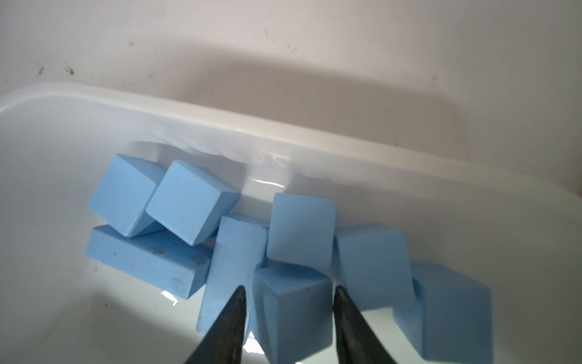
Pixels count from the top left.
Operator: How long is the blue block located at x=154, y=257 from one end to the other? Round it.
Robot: 6 cm
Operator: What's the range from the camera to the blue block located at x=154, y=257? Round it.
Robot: 10 cm
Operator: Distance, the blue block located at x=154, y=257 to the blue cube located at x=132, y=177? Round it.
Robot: 4 cm
